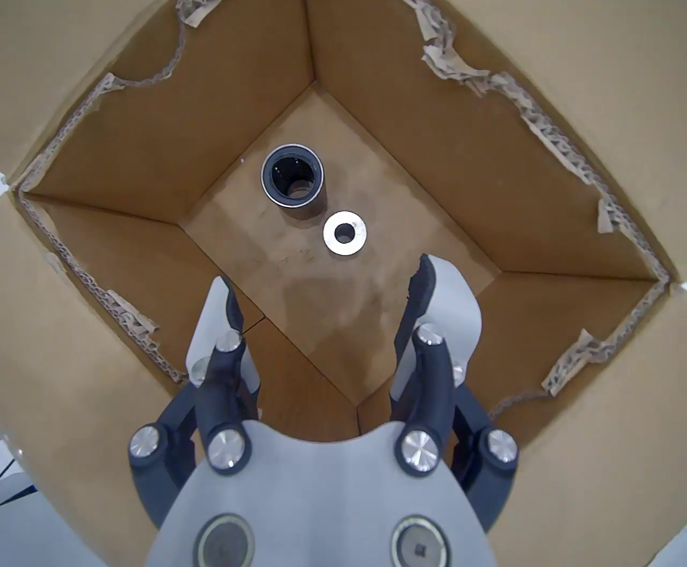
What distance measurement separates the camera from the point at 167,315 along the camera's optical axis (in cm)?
15.8

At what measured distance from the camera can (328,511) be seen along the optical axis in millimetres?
48

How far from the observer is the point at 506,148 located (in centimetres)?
14.4

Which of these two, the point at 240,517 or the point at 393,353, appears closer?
the point at 240,517

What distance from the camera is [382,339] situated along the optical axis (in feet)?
0.90

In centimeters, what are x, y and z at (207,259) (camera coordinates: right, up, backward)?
(-13.3, 1.5, -27.0)

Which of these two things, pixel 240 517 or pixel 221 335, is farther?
pixel 221 335

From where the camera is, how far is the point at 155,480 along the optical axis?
6.1 cm

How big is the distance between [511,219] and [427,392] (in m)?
0.18

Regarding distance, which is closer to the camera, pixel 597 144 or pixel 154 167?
pixel 597 144

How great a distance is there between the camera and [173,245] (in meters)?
0.24

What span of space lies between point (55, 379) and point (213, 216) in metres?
0.19

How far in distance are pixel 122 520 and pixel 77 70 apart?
24.7 centimetres

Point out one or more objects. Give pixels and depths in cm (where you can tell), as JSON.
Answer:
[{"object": "black sleeve", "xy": [293, 174], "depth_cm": 23.6}, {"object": "flat silver ring", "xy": [344, 233]}]

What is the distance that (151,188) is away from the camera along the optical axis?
0.696 ft

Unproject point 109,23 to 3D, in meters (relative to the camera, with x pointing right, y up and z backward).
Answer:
(-0.115, 0.129, -0.115)

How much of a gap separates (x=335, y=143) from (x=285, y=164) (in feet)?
0.27

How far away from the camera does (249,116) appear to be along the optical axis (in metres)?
0.24
